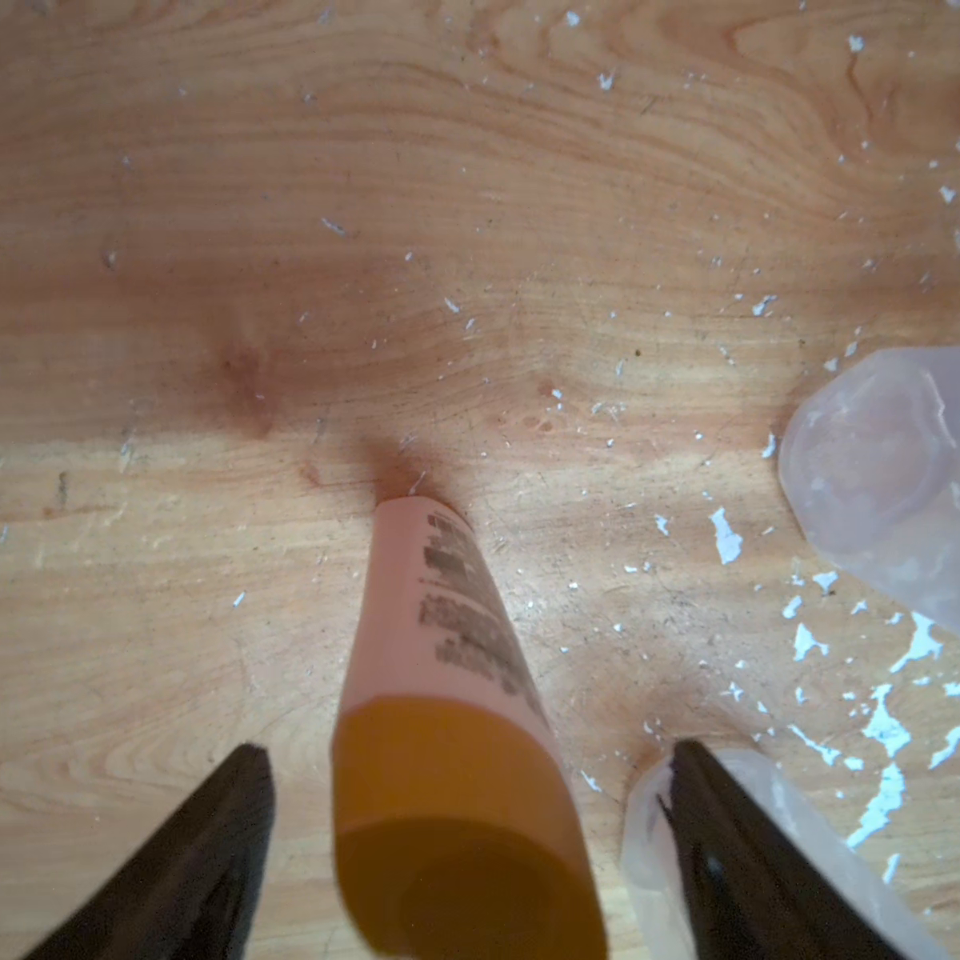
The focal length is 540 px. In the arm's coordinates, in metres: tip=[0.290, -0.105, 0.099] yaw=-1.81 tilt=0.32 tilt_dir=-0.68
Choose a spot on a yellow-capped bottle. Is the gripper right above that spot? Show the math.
Yellow-capped bottle: pixel (441, 633)
Where the gripper would land: (433, 576)
Offset right in the picture ≈ -0.004 m
Offset up in the picture ≈ 0.025 m (as if seen from straight overhead; perspective puts the point's pixel below the landing spot)
Picture right, in the arm's axes = (cos(yaw), sin(yaw)) = (cos(-1.81), sin(-1.81)) = (-0.237, -0.972)
Picture up, in the arm's axes = (-sin(yaw), cos(yaw)) = (0.972, -0.237)
Move = offset right · picture right + offset up · picture up = -0.004 · (-0.237, -0.972) + 0.025 · (0.972, -0.237) = (0.025, -0.002) m
Goal = tip + move = (0.290, -0.105) + (0.025, -0.002) = (0.315, -0.107) m
Length of the move = √(0.025² + (-0.002)²) = 0.025 m
Lined up (within 0.02 m)? 0.025 ≥ 0.02, so no
